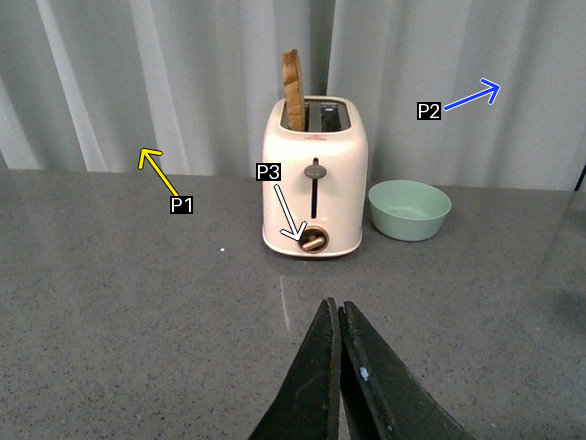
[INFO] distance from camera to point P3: 19 in.
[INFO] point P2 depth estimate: 25 in.
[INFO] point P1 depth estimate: 30 in.
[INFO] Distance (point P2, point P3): 17 in.
